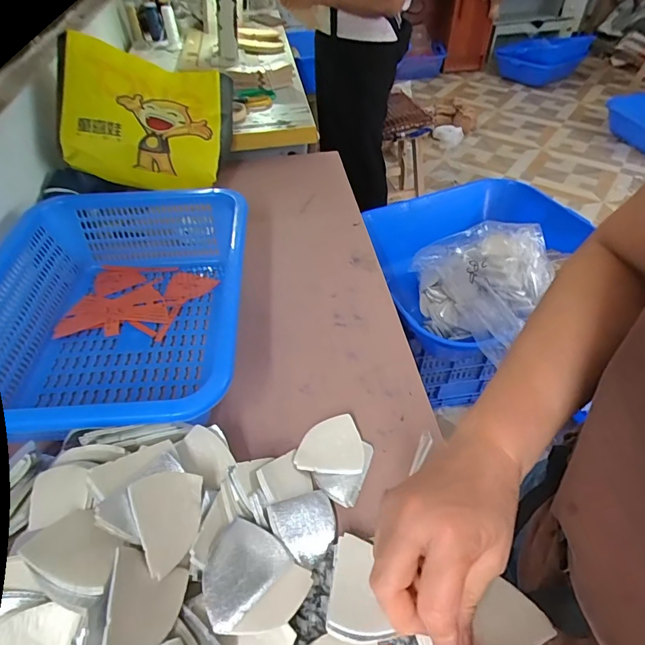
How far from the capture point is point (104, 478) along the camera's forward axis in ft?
1.225

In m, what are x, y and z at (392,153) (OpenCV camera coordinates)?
(0.385, -0.927, 2.301)

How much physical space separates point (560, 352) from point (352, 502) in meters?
0.278

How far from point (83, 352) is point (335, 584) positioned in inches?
18.38

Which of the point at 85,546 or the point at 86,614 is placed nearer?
the point at 86,614

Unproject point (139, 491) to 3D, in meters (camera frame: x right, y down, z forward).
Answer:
(-0.162, 0.150, 0.373)

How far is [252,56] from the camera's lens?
4.074 feet

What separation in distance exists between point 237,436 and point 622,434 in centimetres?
40.0

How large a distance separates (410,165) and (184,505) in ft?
7.165

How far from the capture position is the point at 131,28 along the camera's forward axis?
1.335 m

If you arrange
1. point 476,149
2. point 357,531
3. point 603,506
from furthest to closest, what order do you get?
point 476,149 > point 357,531 > point 603,506

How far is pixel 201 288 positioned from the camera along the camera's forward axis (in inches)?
27.66

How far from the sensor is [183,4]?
136.7 cm

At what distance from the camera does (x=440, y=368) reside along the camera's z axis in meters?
1.200

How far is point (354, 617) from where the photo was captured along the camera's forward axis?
0.370 meters

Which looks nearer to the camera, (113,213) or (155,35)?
(113,213)

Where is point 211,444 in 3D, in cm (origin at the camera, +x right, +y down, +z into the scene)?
(-12.1, 13.2, 45.7)

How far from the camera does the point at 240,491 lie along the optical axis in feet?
1.384

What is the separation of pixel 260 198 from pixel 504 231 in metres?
0.522

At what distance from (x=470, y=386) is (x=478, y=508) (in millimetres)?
1137

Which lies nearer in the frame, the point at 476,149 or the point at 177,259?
the point at 177,259

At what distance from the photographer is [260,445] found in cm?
51.6

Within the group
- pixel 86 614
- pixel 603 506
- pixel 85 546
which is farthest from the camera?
pixel 85 546
